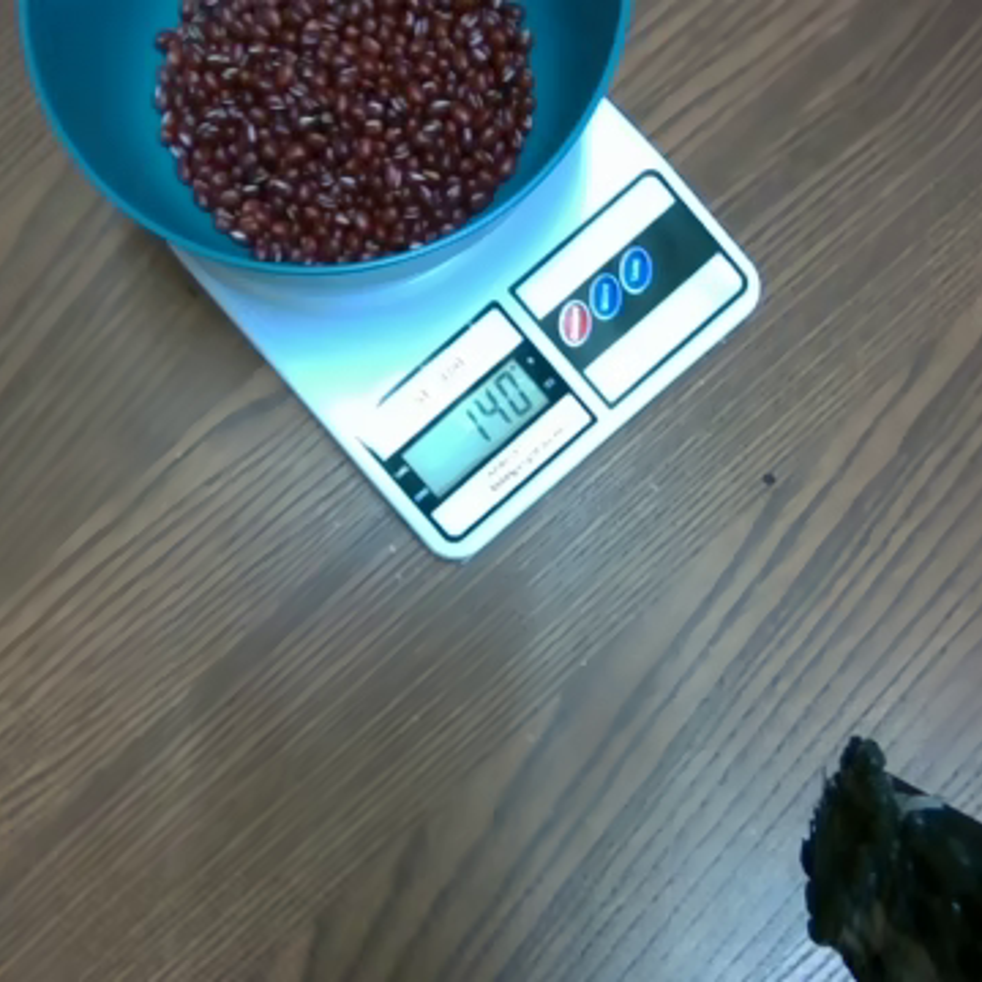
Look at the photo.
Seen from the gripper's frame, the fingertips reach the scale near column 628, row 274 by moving 8 centimeters to the right, 0 centimeters up and 24 centimeters forward.
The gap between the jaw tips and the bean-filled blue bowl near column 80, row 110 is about 23 centimeters.
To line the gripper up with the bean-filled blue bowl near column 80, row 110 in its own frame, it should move 9 centimeters to the left and 6 centimeters up.
